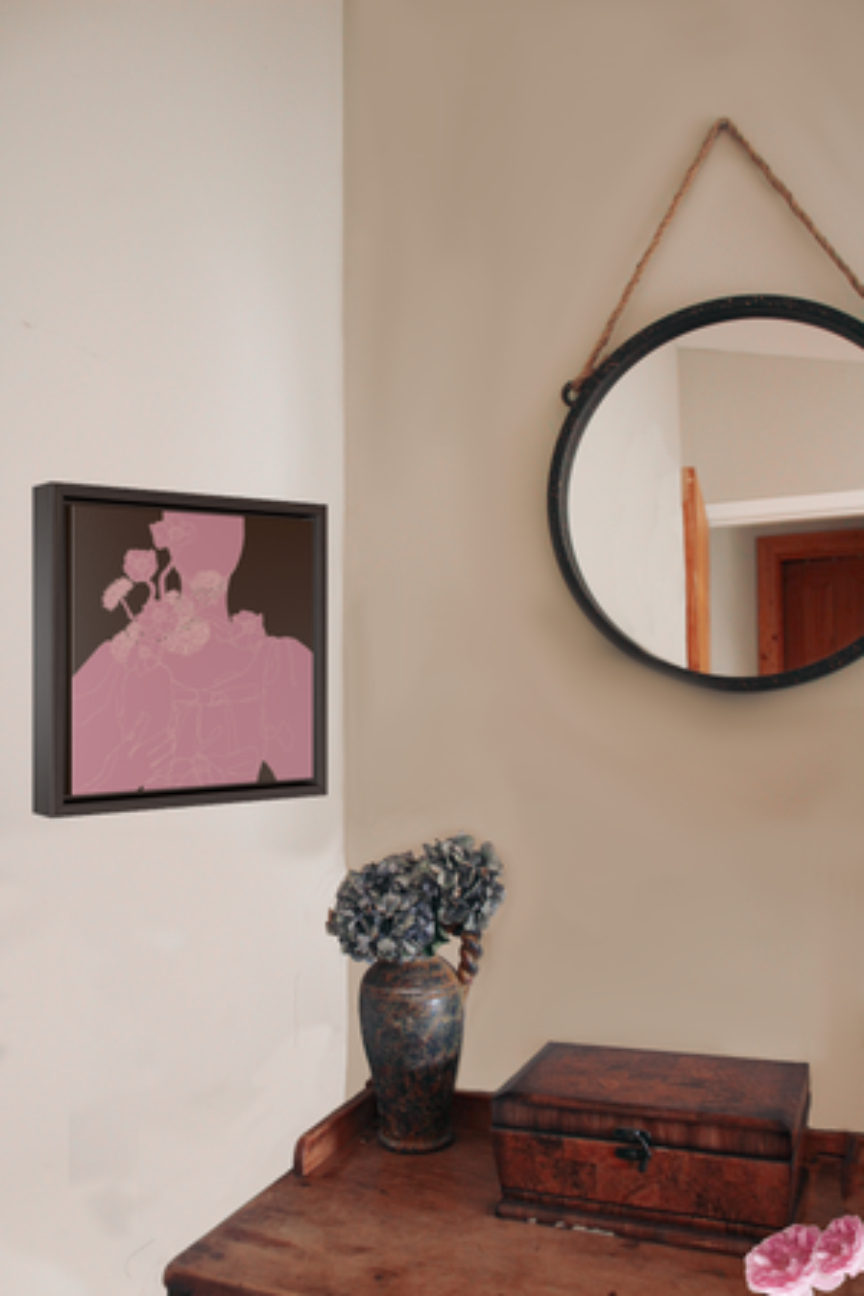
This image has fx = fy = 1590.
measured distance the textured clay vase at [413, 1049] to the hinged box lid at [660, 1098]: 0.3 m
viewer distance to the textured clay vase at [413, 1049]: 1.6 m
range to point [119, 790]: 1.6 m
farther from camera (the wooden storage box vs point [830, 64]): Point [830, 64]
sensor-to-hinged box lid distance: 1.5 m
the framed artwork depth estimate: 1.7 m
